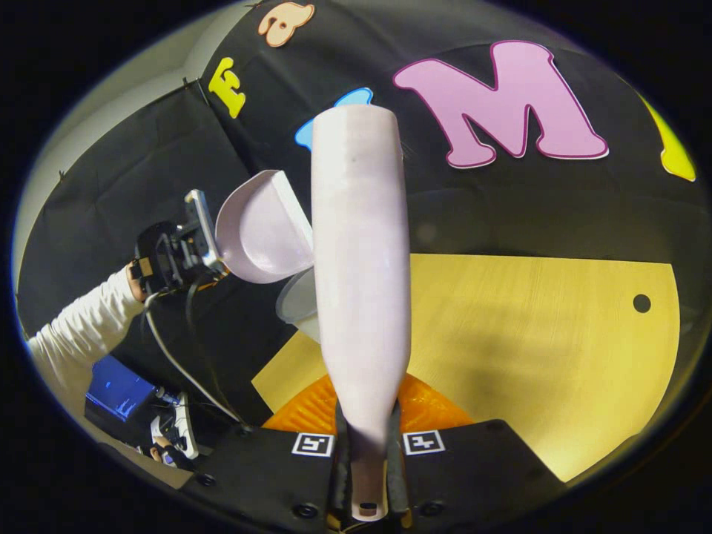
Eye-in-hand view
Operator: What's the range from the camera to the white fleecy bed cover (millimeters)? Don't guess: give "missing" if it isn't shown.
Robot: missing
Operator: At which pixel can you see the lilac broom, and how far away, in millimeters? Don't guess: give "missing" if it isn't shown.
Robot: 360,259, 85 millimetres
